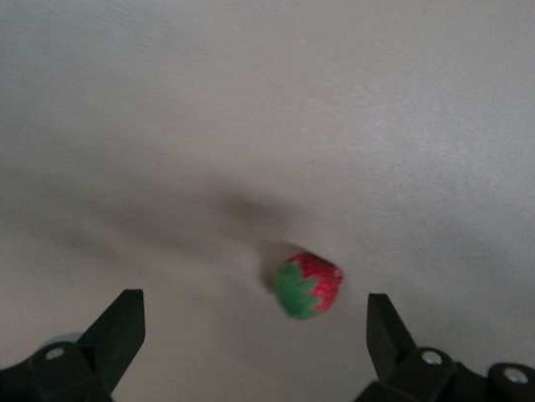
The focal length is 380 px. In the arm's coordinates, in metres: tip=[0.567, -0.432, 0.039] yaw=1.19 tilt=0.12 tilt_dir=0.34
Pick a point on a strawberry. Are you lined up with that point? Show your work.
Strawberry: pixel (309, 281)
Where the gripper would land: (255, 275)
Offset right in the image ~ 0.027 m
Offset up in the image ~ 0.000 m
Image right, in the arm's axes = (cos(yaw), sin(yaw)) = (cos(1.19), sin(1.19)) = (0.372, 0.928)
Image up, in the arm's axes = (-sin(yaw), cos(yaw)) = (-0.928, 0.372)
Move = offset right * image right + offset up * image up = 0.027 * (0.372, 0.928) + 0.000 * (-0.928, 0.372) = (0.010, 0.025) m
Target = tip + move = (0.567, -0.432) + (0.010, 0.025) = (0.577, -0.407) m
Length of the move = sqrt(0.010**2 + 0.025**2) = 0.027 m
Lined up (within 0.02 m)? 0.027 >= 0.02, so no
